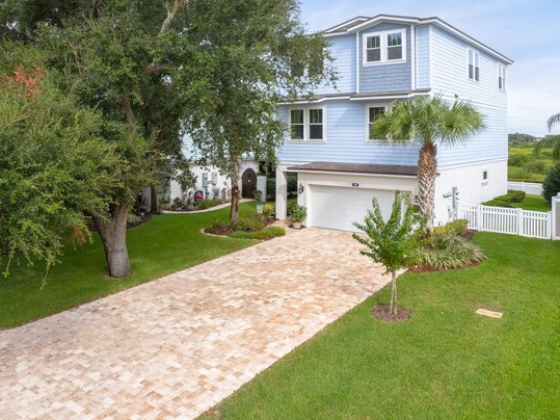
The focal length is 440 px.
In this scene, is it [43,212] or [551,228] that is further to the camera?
[551,228]

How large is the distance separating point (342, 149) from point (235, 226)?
5647 millimetres

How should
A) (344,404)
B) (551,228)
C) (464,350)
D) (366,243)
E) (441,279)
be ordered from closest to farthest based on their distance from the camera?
(344,404) → (464,350) → (366,243) → (441,279) → (551,228)

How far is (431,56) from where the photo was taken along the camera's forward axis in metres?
16.4

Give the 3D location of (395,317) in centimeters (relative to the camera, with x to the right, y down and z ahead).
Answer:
(245, 229, 950)

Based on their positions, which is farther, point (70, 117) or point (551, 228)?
point (551, 228)

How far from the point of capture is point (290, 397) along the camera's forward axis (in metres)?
6.58

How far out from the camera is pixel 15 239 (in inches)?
237

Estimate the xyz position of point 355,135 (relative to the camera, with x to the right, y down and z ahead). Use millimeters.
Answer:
(3153, -3093, 18513)

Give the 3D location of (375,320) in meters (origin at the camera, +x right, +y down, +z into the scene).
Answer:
(2.01, 2.33, 9.38)

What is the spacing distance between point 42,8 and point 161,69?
5835 mm

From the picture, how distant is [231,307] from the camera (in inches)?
408

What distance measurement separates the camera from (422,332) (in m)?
8.72

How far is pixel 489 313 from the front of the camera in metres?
9.60

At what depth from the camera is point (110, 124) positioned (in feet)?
33.8

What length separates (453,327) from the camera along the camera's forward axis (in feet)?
29.2

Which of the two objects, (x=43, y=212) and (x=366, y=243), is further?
(x=366, y=243)

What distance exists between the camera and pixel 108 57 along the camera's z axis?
1058 centimetres

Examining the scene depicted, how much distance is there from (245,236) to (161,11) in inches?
345

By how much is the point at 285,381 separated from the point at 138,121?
9.26 metres

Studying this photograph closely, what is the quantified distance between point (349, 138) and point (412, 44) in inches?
170

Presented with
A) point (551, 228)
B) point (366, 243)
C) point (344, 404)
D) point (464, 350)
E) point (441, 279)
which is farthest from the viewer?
point (551, 228)

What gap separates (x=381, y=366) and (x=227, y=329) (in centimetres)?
328
